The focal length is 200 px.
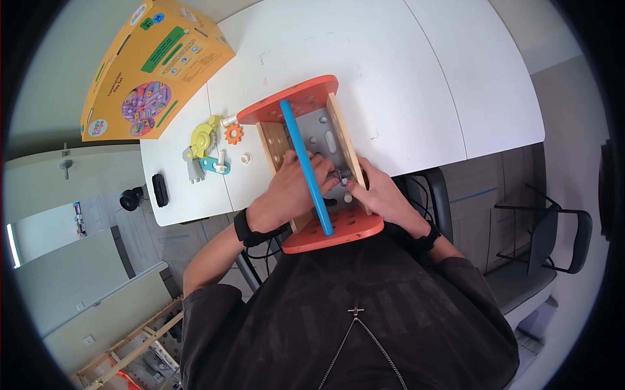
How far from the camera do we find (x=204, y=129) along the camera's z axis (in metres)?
0.45

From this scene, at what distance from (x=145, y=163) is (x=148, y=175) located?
0.05m

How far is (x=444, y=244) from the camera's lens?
30.8 centimetres

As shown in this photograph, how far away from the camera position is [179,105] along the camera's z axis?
1.546 ft

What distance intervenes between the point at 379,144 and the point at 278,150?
0.699 feet

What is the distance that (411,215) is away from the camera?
317 millimetres

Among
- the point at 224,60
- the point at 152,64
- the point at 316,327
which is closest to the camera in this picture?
the point at 316,327

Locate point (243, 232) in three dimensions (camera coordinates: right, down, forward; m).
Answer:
(-0.102, 0.064, 0.292)

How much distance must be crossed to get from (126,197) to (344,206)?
2.28 metres

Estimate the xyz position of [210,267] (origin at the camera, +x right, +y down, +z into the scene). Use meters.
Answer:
(-0.172, 0.134, 0.300)

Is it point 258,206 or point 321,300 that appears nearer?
point 321,300

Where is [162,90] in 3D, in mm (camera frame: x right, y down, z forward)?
(-384, -261, 367)

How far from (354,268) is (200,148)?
462mm

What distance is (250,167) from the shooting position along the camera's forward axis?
0.47 m

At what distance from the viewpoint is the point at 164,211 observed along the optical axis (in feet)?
1.92

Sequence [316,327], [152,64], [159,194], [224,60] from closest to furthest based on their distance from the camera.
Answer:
1. [316,327]
2. [152,64]
3. [224,60]
4. [159,194]

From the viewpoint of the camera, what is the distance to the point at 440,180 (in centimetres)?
38.4

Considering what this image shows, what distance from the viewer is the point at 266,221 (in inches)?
11.72

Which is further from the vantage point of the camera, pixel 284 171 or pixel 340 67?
pixel 340 67

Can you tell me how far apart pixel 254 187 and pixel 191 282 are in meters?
0.27

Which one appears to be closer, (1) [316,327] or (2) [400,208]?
(1) [316,327]

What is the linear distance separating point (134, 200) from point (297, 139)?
2.15 metres

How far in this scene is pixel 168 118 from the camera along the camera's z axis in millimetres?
486
